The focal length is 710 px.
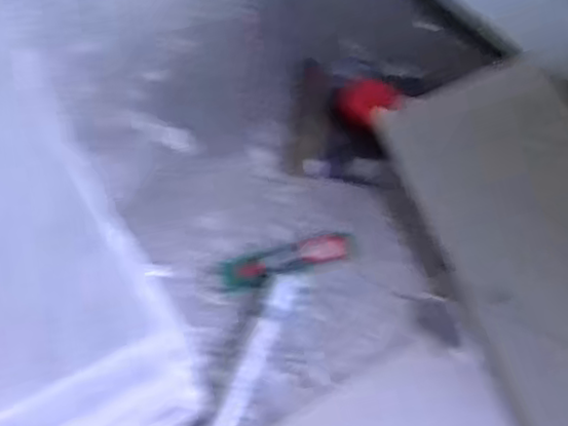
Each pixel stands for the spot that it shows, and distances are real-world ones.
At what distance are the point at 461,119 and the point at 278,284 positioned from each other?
0.781ft

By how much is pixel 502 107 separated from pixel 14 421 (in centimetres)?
49.8

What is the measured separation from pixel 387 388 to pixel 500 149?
0.773 ft

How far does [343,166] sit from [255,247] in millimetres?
125

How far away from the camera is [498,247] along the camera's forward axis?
60.7 cm

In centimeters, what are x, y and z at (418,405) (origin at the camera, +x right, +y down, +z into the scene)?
(9.8, 14.1, 55.1)

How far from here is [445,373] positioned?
565 millimetres

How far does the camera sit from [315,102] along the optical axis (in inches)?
27.22

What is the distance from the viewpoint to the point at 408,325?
23.29 inches

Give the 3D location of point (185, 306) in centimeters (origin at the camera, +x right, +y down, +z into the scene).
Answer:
(-7.8, 7.3, 56.4)

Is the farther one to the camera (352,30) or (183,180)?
(352,30)

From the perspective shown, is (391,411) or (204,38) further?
(204,38)

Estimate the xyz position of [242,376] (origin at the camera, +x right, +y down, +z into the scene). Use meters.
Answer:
(-0.032, 0.123, 0.551)

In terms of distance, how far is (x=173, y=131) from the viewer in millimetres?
658

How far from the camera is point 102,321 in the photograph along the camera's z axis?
1.303 ft

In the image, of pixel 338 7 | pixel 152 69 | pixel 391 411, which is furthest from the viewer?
pixel 338 7

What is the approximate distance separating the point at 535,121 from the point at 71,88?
1.386 feet

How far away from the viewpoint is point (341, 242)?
62.0 centimetres

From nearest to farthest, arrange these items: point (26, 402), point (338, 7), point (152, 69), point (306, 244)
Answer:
point (26, 402), point (306, 244), point (152, 69), point (338, 7)

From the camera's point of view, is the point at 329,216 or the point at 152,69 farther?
the point at 152,69

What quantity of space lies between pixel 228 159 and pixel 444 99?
0.714 feet

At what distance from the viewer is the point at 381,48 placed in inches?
29.92

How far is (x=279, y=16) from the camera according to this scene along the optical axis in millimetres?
775
